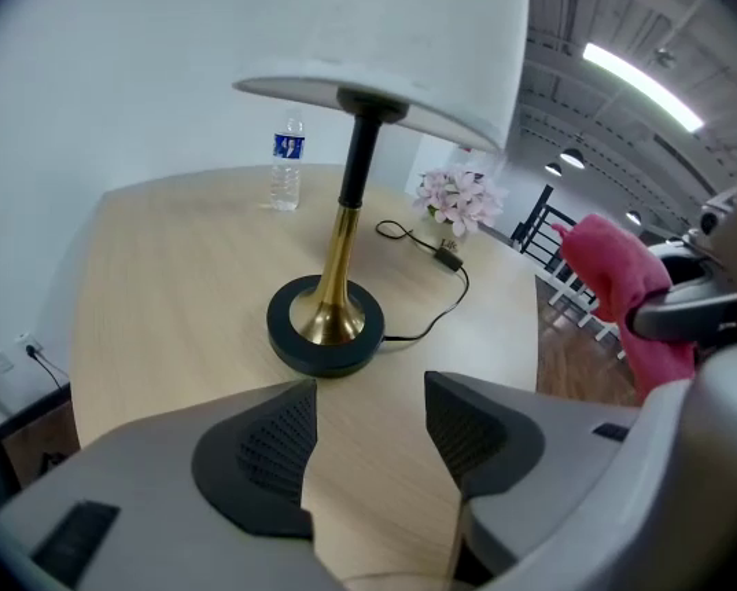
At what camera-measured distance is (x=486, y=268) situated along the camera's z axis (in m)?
0.48

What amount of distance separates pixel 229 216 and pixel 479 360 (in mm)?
516

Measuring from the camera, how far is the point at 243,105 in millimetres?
465

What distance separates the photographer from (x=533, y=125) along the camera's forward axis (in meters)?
2.88

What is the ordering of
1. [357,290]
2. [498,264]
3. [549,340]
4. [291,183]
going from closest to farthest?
[357,290]
[291,183]
[498,264]
[549,340]

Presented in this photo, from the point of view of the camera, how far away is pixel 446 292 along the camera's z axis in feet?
1.19

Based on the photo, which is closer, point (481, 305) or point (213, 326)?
point (213, 326)

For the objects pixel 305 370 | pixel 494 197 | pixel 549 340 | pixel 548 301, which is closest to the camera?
pixel 305 370

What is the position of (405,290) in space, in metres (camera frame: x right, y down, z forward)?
(0.061, -0.008, 0.335)

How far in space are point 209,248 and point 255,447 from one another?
0.34 meters

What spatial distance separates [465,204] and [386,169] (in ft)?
3.36

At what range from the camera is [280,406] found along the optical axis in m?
0.07

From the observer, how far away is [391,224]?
52.1cm

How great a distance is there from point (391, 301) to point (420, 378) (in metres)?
0.12

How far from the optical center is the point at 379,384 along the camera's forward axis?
210 millimetres

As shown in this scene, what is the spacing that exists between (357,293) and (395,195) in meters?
0.63

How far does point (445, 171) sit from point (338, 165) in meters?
0.80

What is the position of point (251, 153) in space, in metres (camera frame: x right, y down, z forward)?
(-0.442, -0.529, 0.611)

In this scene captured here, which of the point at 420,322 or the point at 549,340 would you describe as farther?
the point at 549,340

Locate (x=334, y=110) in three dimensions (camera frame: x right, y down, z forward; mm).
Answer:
(-157, -839, 727)

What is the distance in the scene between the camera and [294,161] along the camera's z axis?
359mm

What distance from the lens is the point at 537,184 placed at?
3.36 metres

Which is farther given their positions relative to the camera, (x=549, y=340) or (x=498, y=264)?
(x=549, y=340)
